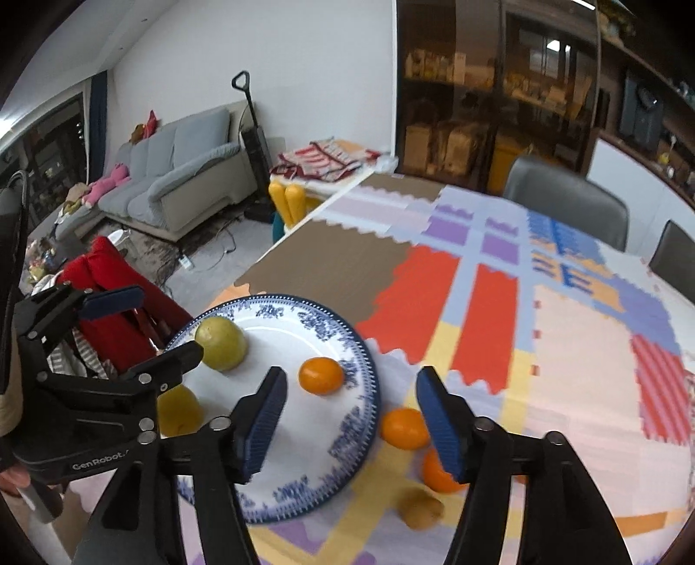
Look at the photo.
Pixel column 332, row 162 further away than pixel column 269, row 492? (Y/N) Y
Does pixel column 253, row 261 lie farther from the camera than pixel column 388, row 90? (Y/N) Y
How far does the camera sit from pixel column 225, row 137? 156.2 centimeters
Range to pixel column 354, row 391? 20.4 centimeters
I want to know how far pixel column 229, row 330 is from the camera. 21.0 centimeters
